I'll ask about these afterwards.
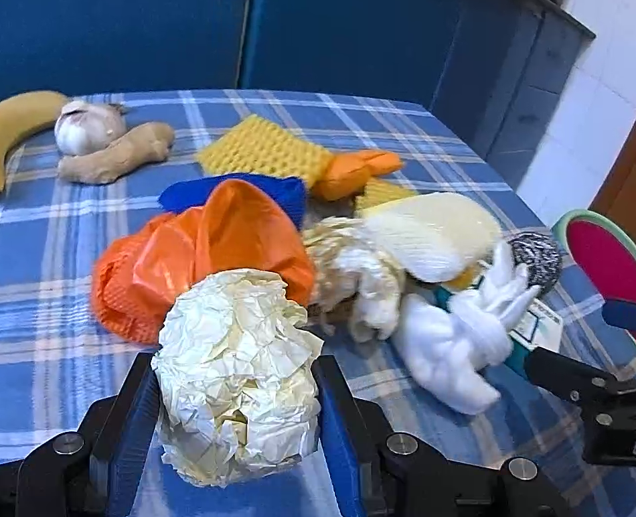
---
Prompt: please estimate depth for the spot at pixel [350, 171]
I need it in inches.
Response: ~10.1 inches

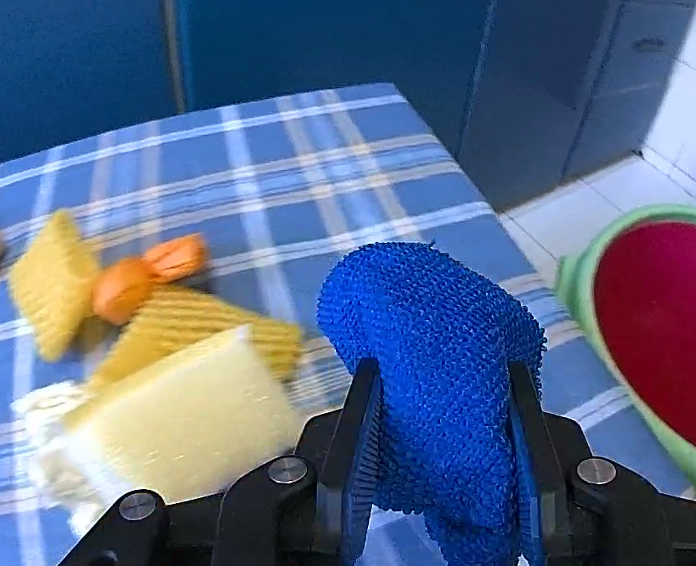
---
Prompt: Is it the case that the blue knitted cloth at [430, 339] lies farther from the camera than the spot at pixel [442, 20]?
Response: No

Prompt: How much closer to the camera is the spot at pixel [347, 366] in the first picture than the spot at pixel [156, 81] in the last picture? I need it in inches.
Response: 12.5 inches

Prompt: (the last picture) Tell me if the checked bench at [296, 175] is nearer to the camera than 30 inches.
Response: Yes

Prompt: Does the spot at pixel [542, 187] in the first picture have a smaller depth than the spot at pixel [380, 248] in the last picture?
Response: No

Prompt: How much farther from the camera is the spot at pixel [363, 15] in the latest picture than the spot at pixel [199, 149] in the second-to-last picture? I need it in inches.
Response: 11.1 inches

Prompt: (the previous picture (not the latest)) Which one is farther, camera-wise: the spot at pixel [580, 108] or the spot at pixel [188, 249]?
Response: The spot at pixel [580, 108]

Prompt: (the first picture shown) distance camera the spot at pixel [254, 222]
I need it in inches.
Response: ~6.2 inches

